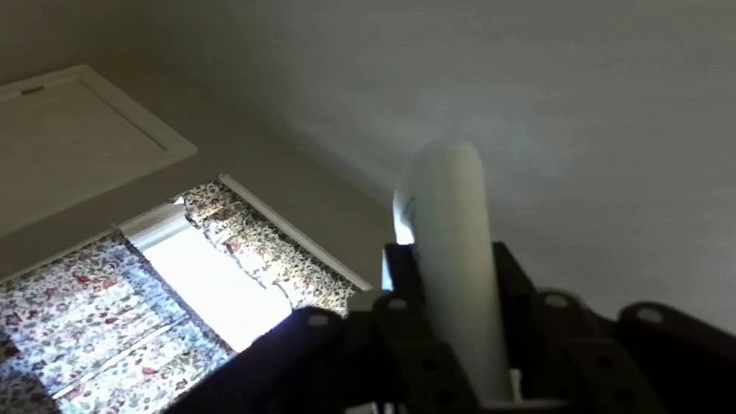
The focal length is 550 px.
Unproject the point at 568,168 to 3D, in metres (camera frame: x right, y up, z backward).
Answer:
(0.640, 0.125, -1.797)

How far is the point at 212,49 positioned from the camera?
284.2cm

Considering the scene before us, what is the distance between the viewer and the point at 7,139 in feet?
8.051

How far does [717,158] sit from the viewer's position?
1507 millimetres

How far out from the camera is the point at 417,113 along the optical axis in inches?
83.48

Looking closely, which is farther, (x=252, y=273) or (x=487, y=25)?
(x=252, y=273)

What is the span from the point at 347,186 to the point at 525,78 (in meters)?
1.060

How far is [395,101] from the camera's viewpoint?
216.5 cm

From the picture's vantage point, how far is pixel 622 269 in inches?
72.24

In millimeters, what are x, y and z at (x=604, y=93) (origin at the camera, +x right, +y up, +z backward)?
(678, 328, -1622)

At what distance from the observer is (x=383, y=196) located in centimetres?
244.6

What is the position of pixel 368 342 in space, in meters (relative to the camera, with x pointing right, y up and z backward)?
(0.000, -0.029, -0.120)

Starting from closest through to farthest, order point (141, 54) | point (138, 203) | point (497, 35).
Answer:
point (497, 35) < point (138, 203) < point (141, 54)

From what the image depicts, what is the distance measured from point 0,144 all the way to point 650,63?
8.385 ft

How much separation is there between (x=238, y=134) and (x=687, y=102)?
1.986 metres

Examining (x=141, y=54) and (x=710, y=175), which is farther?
(x=141, y=54)

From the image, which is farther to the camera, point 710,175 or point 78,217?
point 78,217

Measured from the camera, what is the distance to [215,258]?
82.86 inches

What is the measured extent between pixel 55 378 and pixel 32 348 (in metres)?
0.140

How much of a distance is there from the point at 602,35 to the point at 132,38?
270.4cm

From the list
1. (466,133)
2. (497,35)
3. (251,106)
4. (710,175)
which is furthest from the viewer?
(251,106)

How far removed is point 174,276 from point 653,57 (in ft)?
5.518

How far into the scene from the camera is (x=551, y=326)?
0.387ft
